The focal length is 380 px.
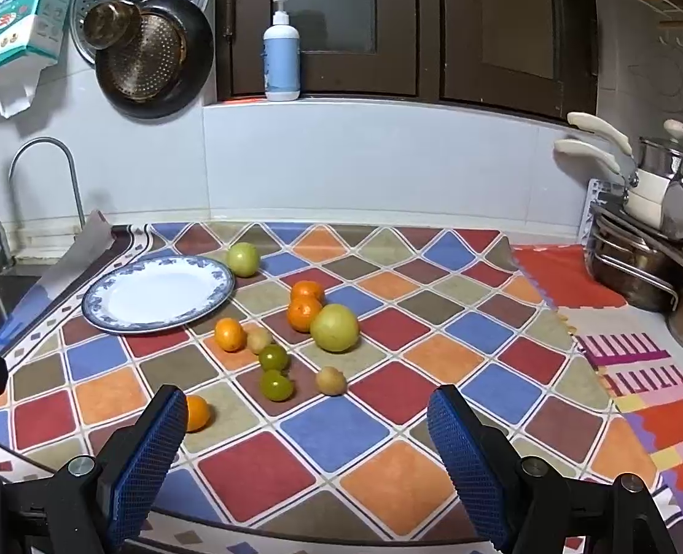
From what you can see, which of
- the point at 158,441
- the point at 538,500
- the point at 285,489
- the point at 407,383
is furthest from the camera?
the point at 407,383

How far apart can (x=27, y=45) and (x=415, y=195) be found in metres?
0.734

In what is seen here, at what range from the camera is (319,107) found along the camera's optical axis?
570mm

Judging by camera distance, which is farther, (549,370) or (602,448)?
(549,370)

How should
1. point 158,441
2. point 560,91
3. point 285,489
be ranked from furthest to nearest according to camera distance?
point 560,91
point 285,489
point 158,441

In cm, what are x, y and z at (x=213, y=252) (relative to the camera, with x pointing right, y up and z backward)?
(-21.7, 4.2, -61.8)

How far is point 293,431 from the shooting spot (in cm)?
29.3

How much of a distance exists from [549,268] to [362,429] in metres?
0.482

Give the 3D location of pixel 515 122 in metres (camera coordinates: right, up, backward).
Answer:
(0.307, 0.268, -0.574)

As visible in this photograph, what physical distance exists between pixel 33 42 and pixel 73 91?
148mm

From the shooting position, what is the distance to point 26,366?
31.6 centimetres

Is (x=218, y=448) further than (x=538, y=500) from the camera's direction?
Yes

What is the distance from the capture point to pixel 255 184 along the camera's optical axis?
24.65 inches

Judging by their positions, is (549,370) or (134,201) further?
(134,201)

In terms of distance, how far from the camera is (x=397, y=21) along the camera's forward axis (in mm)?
558

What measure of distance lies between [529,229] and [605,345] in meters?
0.308

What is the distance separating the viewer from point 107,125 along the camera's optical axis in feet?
1.843

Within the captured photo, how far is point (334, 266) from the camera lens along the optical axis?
584mm

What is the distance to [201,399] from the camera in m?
0.289

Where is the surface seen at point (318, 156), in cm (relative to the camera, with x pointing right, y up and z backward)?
(-3.6, 20.1, -60.7)

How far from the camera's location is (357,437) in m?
0.291

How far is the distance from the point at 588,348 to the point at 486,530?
1.440ft

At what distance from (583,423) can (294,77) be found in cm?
62.3
